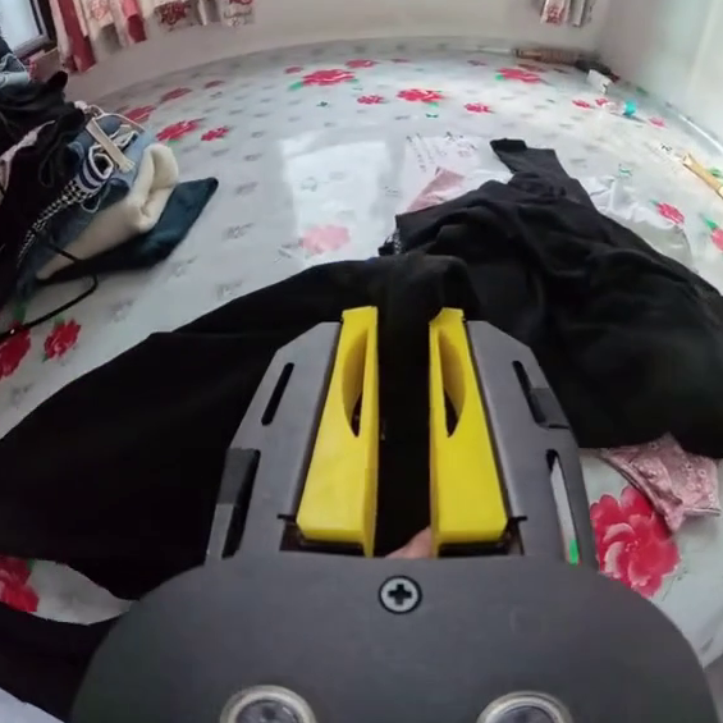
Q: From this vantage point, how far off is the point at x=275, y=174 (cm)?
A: 69.6
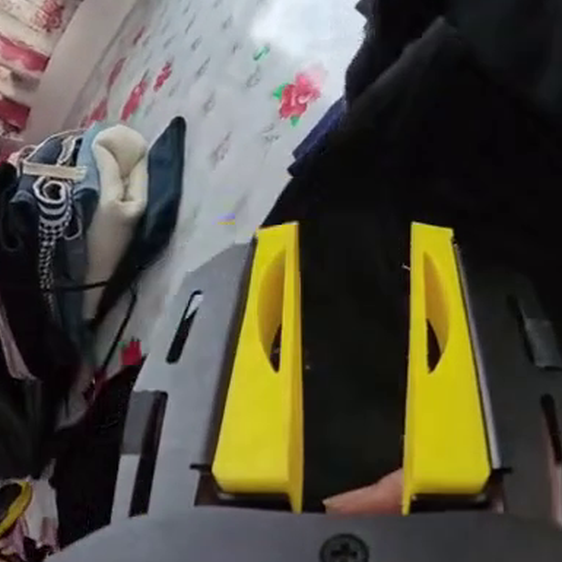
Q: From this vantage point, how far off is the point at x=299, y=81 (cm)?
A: 49.1
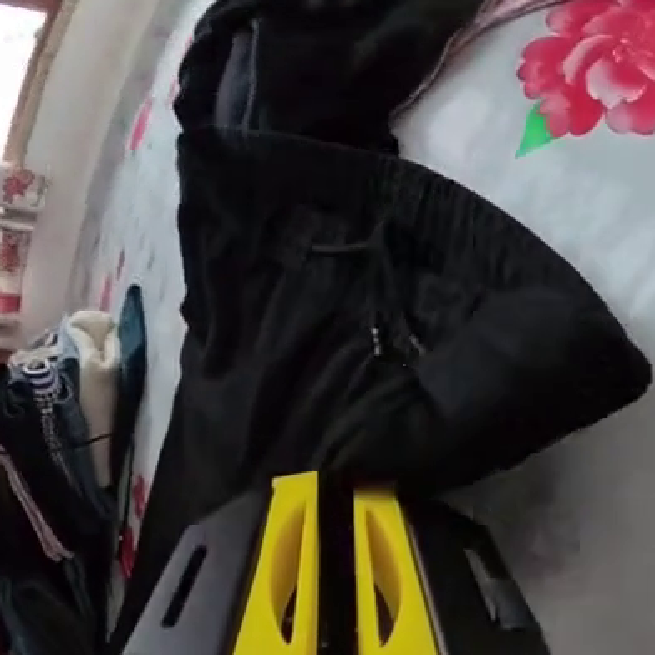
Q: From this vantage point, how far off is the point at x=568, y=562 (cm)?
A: 18.4
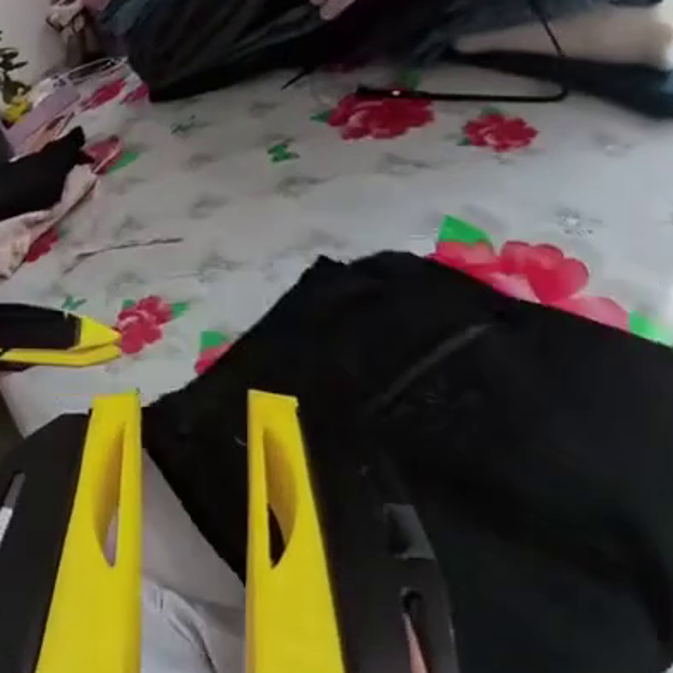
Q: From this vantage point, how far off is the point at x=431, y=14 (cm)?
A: 57.5
